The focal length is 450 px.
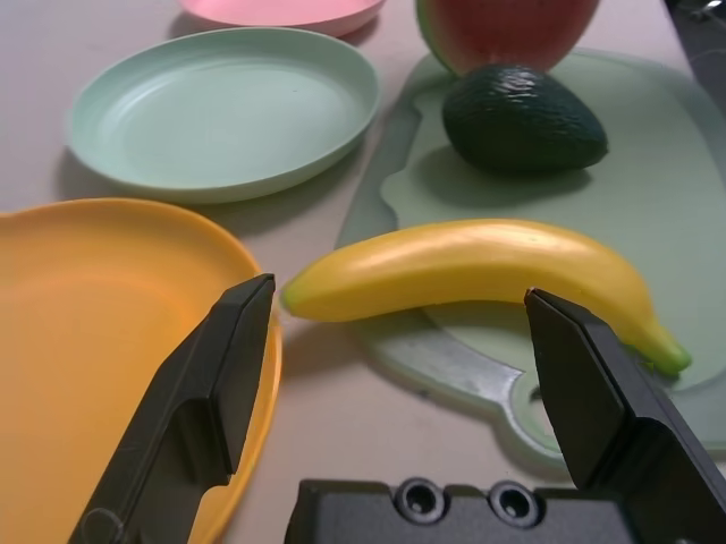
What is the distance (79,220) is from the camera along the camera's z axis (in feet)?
0.688

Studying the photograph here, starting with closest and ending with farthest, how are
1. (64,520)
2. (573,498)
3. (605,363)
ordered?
(573,498) < (605,363) < (64,520)

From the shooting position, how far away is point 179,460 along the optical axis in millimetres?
77

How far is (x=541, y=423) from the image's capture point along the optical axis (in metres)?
0.160

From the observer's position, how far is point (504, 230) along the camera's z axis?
17.8cm

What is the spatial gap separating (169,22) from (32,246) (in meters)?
0.300

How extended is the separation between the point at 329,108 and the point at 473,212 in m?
0.132

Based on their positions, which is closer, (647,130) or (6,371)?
(6,371)

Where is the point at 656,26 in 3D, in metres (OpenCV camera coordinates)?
(0.257, -0.217, 0.388)

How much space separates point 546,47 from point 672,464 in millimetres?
297

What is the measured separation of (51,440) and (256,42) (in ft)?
0.989

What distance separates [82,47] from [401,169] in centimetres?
31.8

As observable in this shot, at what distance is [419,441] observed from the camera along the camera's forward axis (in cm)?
16.1

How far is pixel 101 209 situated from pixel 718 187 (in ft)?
1.049

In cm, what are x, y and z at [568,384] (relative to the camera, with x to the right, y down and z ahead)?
(4.6, 2.5, 9.9)

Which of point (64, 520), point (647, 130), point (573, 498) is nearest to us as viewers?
point (573, 498)

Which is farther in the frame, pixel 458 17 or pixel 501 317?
pixel 458 17

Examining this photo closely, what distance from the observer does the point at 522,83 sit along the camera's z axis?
22.5 centimetres

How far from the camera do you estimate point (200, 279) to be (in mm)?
199

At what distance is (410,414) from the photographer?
6.59 inches

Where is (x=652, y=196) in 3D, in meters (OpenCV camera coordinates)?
(0.157, -0.042, 0.240)

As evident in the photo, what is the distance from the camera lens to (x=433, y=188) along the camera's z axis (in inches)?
9.88

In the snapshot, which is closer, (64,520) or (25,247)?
(64,520)
